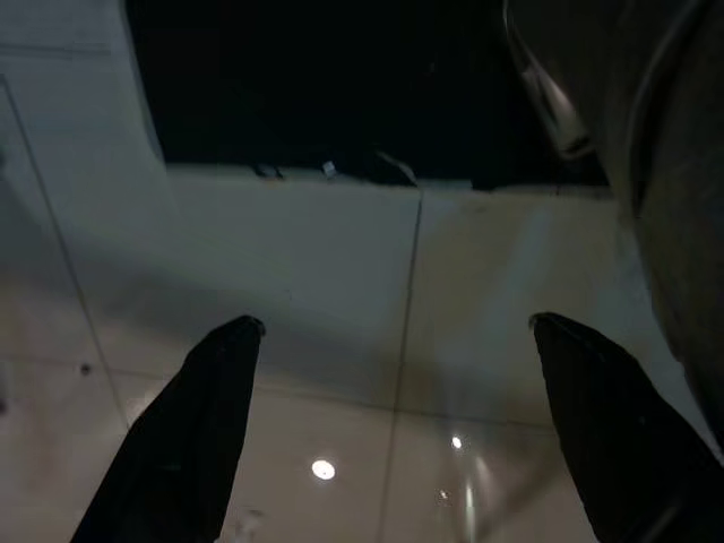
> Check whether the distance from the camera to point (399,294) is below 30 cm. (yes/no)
no
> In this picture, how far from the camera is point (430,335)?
That's 78.4 cm.
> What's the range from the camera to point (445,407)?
Looks like 83.6 cm.
